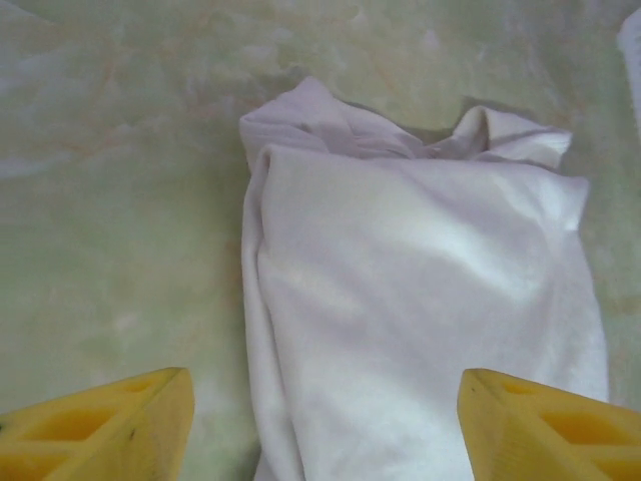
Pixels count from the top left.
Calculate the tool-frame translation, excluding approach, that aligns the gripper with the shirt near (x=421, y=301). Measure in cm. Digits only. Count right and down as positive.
(4.5, 4.5)

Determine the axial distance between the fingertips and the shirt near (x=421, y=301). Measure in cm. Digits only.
8.2

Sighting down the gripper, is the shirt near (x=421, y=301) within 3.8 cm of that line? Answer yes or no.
no

